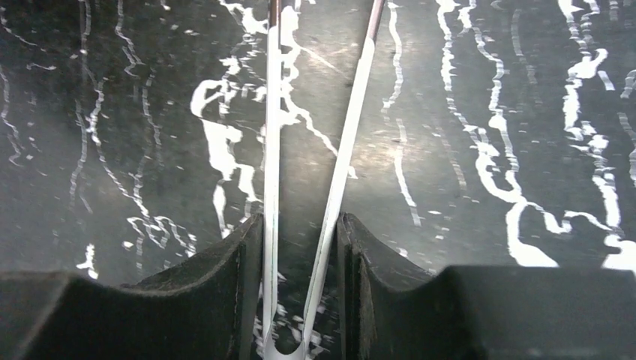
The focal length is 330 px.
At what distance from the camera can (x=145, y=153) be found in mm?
161

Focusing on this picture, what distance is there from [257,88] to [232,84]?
0.01 metres

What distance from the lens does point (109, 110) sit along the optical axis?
6.39 inches

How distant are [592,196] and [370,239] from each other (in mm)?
133

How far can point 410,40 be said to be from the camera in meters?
0.17

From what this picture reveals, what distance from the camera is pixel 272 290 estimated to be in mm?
156

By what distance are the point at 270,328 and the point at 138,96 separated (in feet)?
0.43

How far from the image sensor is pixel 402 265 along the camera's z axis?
88mm

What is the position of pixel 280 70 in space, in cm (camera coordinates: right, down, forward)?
(-2.0, -5.8, 16.6)

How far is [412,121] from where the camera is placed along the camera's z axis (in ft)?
0.54

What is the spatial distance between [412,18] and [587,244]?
14.6cm

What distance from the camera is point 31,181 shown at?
0.16 m

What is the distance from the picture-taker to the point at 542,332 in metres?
0.03

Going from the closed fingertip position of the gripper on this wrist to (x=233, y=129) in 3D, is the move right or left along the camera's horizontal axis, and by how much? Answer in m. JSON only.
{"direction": "left", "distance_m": 0.034}

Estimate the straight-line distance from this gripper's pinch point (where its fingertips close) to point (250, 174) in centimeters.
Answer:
3.5

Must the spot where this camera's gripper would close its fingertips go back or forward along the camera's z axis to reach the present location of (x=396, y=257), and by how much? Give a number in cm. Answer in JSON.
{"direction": "back", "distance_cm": 5.3}

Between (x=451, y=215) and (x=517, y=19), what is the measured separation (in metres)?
0.11

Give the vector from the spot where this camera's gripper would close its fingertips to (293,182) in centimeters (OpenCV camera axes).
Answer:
(-0.4, -1.8, 1.2)

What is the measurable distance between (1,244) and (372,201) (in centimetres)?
18.0

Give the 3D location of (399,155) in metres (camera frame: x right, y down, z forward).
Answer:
(0.041, -0.014, 0.164)

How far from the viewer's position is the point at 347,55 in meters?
0.17

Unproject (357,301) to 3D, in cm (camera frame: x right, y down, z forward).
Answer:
(1.0, 2.9, 8.0)
